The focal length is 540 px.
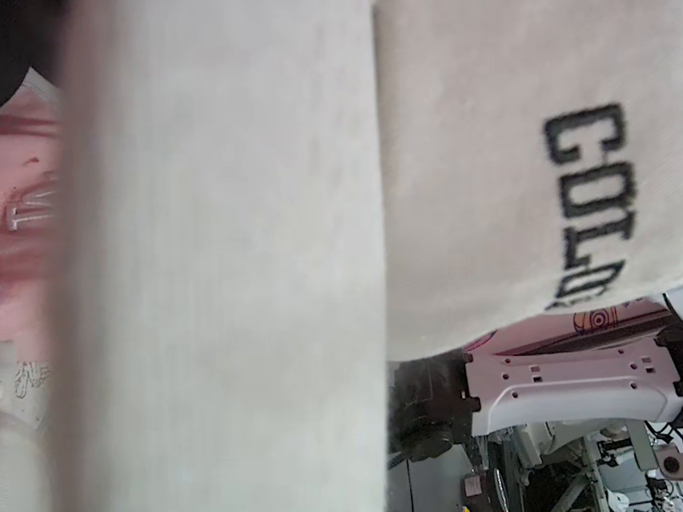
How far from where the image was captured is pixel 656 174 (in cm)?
8.2

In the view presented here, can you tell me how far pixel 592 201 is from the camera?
0.08 m

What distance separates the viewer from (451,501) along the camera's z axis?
2.759 ft

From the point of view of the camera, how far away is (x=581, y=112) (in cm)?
7.9

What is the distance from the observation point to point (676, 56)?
0.08m

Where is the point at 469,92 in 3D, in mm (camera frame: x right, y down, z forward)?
(18, -22, 76)

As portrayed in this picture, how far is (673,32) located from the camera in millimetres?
79

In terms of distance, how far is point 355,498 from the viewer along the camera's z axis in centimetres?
6.8

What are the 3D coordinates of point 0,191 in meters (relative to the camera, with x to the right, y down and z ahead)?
(-0.172, -0.031, 0.282)

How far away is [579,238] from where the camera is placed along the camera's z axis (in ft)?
0.28

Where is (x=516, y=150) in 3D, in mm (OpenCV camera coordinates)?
(27, -15, 80)

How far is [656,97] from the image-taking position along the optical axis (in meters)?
0.08
